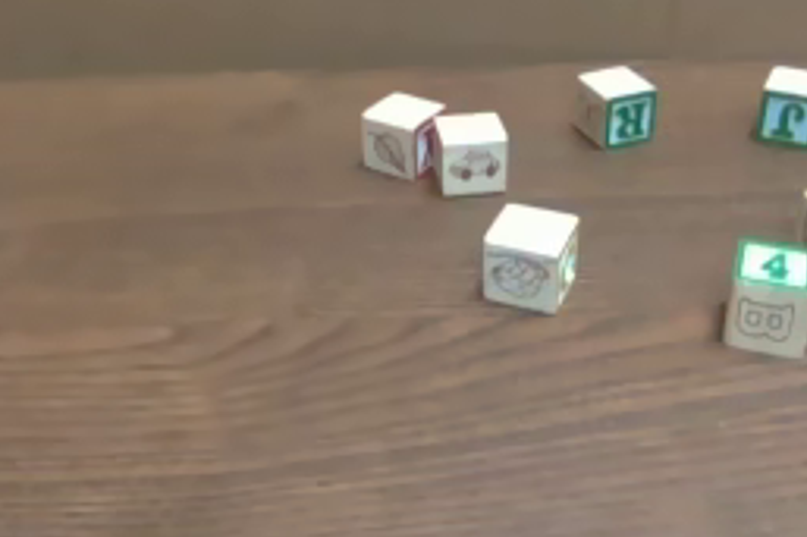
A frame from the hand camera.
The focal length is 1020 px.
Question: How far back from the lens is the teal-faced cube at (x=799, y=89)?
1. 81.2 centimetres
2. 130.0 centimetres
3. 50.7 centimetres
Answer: 3

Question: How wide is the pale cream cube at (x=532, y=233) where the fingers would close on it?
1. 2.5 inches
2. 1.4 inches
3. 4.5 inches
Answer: 2

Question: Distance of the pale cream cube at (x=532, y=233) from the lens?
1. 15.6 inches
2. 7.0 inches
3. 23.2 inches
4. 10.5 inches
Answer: 1

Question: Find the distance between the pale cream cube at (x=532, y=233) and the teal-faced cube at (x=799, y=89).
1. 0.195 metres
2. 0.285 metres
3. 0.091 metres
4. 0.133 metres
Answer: 1

